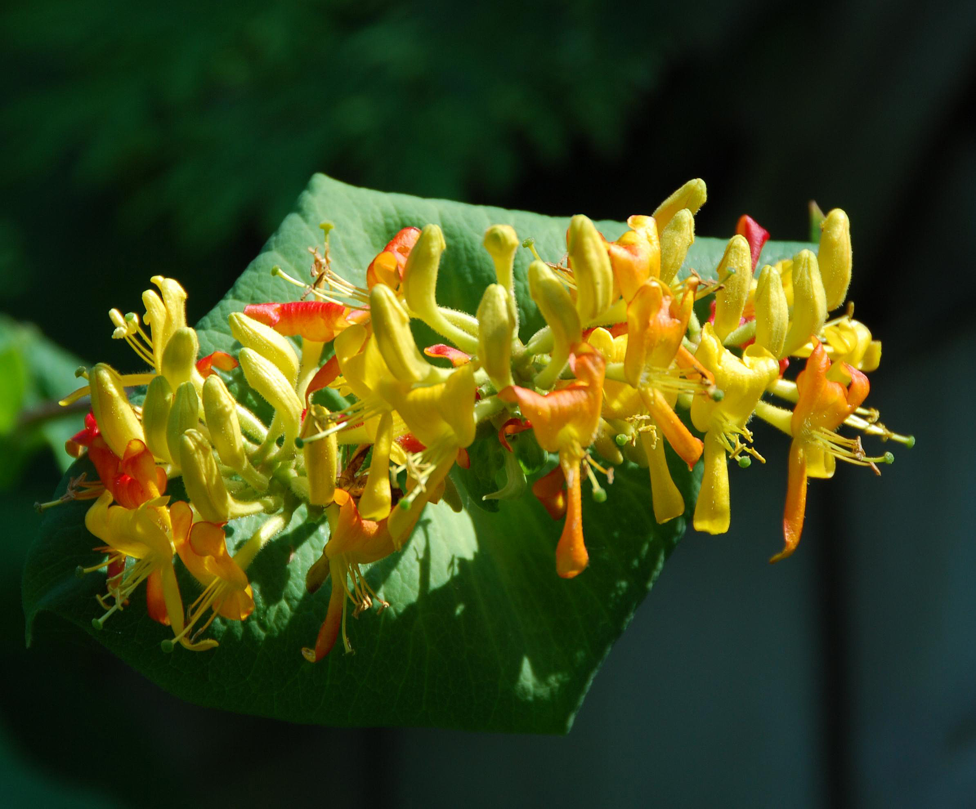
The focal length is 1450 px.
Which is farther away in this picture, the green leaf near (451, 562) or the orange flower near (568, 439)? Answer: the green leaf
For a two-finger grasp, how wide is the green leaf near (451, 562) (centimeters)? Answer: 7.3 centimeters
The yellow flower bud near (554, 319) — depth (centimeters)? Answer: 14.6 centimeters
